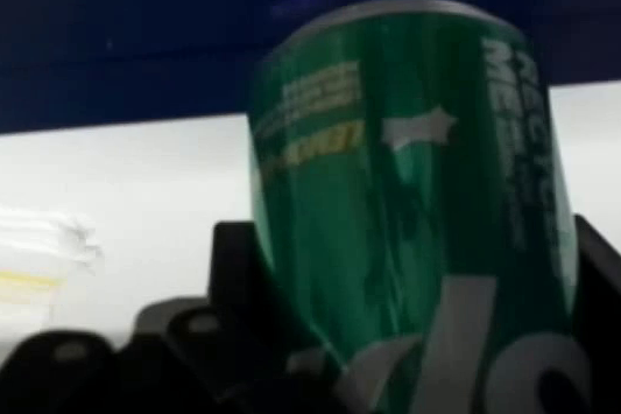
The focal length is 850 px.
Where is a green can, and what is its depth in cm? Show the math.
Position in the image: (414, 213)
Edge pixels: (261, 244), (570, 212)
Apparent size = sqrt((570 - 261)^2 + (244 - 212)^2) = 311 px
True size ≈ 5.1 cm
Distance from the camera = focal length * true size / apparent size = 850 * 5.1 / 311 = 13.9 cm
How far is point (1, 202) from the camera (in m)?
0.291
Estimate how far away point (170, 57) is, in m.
0.252
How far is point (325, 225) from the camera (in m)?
0.136
